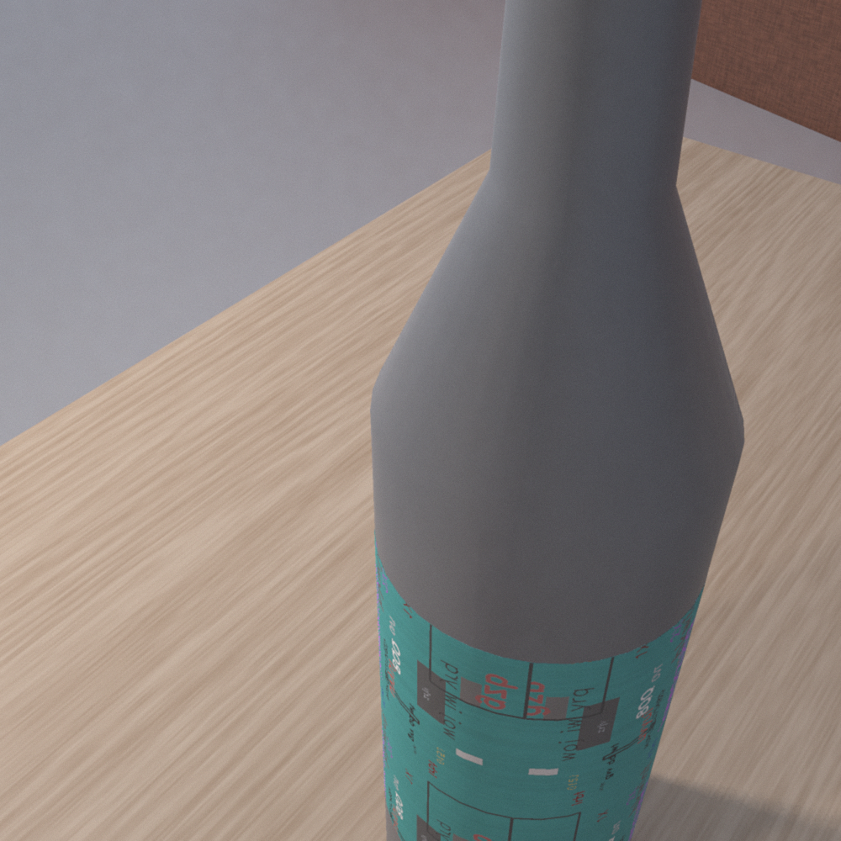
The spot at pixel <121, 275> closer than the spot at pixel <69, 801>? True or false?
false
Could you check if the spot at pixel <610, 493> is closer to the camera than 40 centimetres? True or false?
true
How far away from the viewer does the spot at pixel <561, 490> sit? No need to be exact.
18 centimetres
